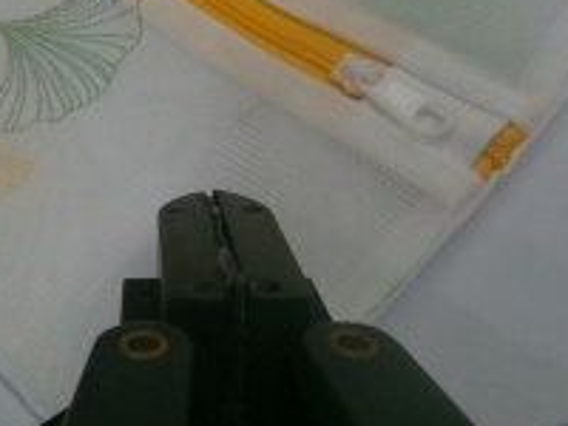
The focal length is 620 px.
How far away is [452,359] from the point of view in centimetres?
11.9

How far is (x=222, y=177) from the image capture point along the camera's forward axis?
0.435ft

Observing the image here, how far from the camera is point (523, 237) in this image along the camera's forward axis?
0.415 ft

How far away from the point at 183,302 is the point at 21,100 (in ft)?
0.303

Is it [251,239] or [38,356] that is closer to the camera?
[251,239]

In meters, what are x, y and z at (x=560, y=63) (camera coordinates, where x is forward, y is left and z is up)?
(0.140, -0.055, 0.031)

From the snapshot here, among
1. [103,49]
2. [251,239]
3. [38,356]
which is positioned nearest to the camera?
[251,239]

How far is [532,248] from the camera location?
126 mm

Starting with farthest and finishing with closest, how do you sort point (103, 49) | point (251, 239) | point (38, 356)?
point (103, 49), point (38, 356), point (251, 239)

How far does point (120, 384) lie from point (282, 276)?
2.8cm

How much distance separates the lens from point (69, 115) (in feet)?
0.459

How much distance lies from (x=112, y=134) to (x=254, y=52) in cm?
3.8

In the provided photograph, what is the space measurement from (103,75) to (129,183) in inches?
1.17

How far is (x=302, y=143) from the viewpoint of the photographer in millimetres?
135

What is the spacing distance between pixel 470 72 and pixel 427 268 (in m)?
0.046

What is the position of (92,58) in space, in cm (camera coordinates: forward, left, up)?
(14.5, 4.7, 3.8)

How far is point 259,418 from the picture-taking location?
0.252ft

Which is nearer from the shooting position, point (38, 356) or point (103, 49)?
point (38, 356)

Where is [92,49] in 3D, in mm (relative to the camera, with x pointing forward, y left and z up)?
(146, 47, 40)

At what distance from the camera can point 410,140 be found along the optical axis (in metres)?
0.133

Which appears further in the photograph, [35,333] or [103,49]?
[103,49]

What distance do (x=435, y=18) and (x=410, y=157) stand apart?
35 millimetres

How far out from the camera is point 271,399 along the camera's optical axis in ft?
0.253
